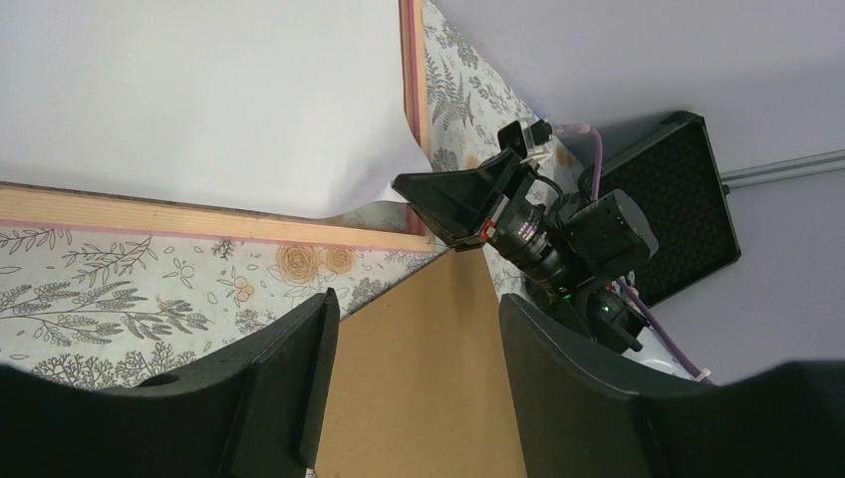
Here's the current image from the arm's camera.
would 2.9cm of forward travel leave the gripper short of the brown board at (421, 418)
Yes.
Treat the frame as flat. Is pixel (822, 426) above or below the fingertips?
Below.
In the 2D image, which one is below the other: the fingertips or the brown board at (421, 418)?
The brown board at (421, 418).
